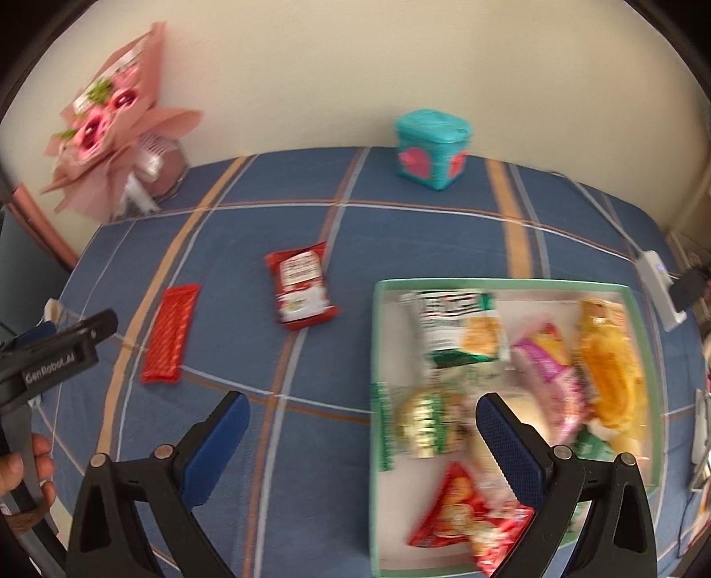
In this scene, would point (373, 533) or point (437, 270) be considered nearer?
point (373, 533)

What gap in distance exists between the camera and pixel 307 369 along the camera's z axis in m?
0.228

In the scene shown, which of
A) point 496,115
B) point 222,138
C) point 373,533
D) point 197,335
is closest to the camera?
point 373,533

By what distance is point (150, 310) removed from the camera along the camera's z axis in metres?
0.276

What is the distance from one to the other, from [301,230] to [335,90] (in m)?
0.241

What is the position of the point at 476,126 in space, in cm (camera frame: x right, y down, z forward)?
(17.8, -28.5, 31.9)

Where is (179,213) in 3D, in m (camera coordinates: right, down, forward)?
(-0.301, -0.166, 0.362)

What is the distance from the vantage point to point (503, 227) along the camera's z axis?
27.7cm

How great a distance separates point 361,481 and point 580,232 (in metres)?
0.392

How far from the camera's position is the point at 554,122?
0.262 metres

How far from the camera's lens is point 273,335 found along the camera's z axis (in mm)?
246

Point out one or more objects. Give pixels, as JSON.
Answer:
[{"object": "tray", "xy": [380, 338]}]

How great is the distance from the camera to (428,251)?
0.885ft

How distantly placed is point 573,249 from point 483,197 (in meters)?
0.135

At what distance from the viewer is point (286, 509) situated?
6.81 inches

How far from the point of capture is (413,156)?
0.972ft

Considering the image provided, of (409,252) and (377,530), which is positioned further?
(409,252)

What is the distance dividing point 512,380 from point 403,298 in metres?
0.111
